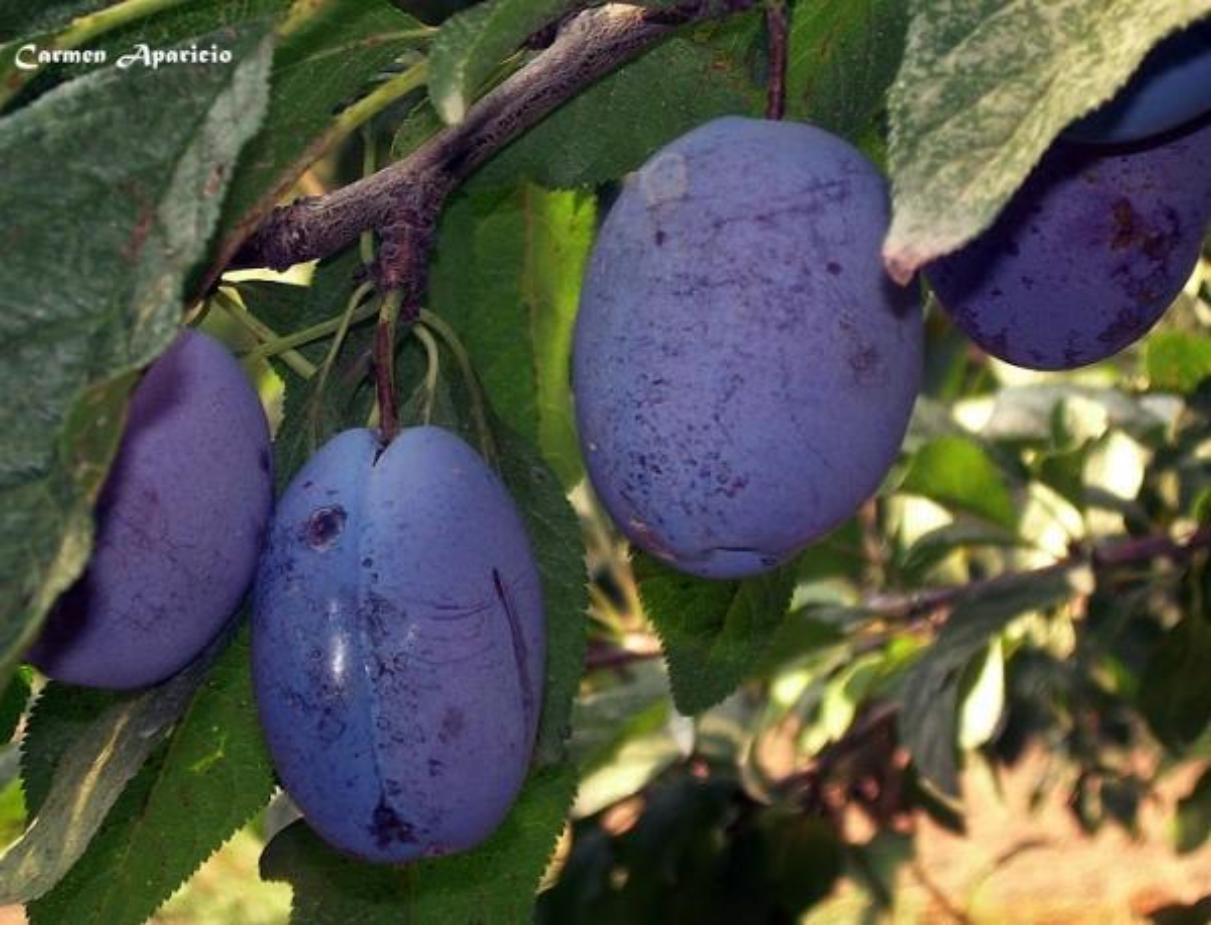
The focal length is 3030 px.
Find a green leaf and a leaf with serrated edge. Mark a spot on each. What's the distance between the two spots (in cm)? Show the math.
Green leaf: at (558, 584), depth ≈ 37.6 cm
Leaf with serrated edge: at (711, 627), depth ≈ 40.4 cm
Gap in the image plane ≈ 2.1 cm
Depth gap = 40.4 - 37.6 = 2.8 cm
Total distance = sqrt(gap in the image plane^2 + depth gap^2) = sqrt(2.1^2 + 2.8^2) = 3.5 cm
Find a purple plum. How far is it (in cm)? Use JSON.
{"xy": [743, 348], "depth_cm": 31.0}
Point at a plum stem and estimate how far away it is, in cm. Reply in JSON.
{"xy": [386, 364], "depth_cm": 35.4}
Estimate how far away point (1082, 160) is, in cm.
34.3
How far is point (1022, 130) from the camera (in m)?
0.27
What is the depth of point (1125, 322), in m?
0.35
